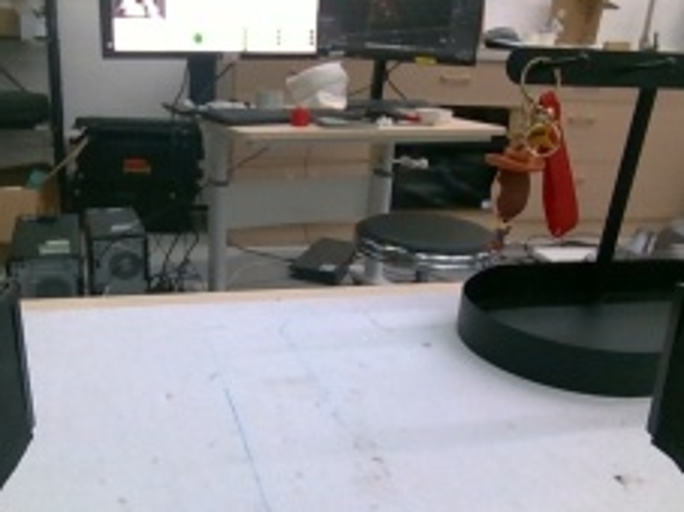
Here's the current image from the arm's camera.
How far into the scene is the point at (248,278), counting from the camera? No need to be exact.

96 in

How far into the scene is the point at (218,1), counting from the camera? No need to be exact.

67 in

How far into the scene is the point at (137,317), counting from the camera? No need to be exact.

18 in

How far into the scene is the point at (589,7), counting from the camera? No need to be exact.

132 in

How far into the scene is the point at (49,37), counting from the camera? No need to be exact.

102 in

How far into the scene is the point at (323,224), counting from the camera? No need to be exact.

86 in

